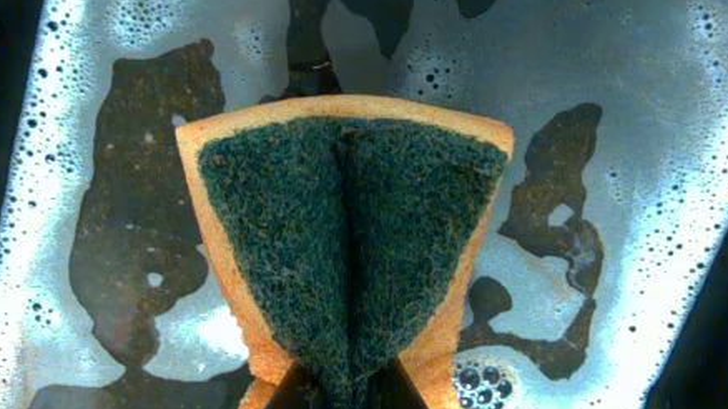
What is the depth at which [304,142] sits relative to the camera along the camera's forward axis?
0.295ft

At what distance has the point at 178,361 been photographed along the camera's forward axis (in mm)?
145

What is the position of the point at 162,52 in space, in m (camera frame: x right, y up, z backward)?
(-0.049, 0.037, -0.128)

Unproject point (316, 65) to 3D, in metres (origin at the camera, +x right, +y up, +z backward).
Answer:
(-0.011, 0.033, -0.128)

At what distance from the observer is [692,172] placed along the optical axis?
5.19 inches

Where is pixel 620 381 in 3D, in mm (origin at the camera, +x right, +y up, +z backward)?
(66, -46, -143)

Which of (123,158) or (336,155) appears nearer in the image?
(336,155)

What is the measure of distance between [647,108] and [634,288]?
1.76 inches

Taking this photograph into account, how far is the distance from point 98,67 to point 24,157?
3.0cm

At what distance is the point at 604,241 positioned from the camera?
13.6cm

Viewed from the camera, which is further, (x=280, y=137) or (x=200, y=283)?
(x=200, y=283)

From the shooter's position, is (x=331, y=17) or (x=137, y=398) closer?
(x=331, y=17)

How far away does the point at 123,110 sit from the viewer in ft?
0.428

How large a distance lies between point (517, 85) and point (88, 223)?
0.113 metres

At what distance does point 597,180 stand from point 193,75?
10.1 cm

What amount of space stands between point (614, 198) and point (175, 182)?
109 millimetres

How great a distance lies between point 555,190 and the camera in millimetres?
133

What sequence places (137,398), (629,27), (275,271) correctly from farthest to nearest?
(137,398) → (629,27) → (275,271)

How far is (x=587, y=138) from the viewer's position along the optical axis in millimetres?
131

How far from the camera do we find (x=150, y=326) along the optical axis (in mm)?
143

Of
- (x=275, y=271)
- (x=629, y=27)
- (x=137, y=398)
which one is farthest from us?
(x=137, y=398)

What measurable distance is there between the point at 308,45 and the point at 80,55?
0.183 feet

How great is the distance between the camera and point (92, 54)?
0.127 meters
